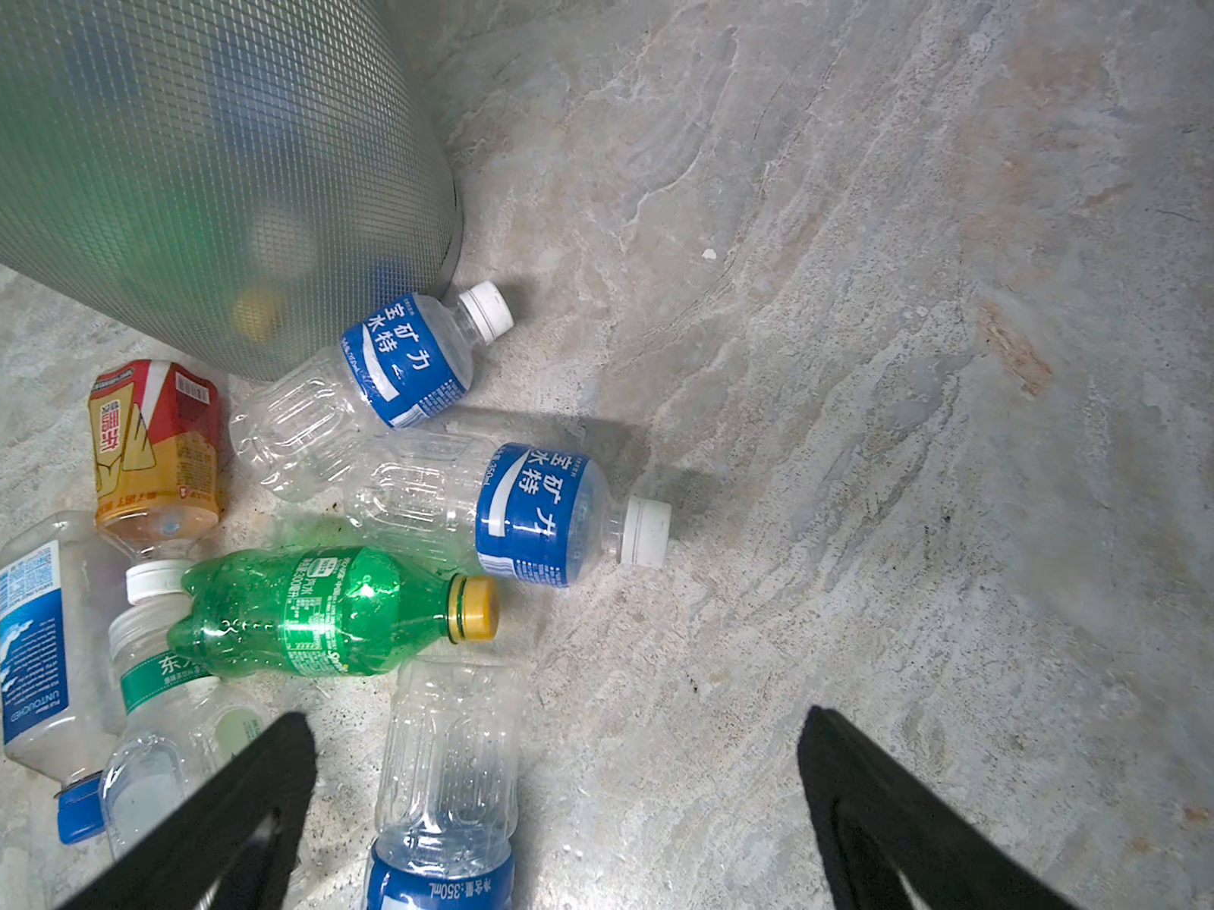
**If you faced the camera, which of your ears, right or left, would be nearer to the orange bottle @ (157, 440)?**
right

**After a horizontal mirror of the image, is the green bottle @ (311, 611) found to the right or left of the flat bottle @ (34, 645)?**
left

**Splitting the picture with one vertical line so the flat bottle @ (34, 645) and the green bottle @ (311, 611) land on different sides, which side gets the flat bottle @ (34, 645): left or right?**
left

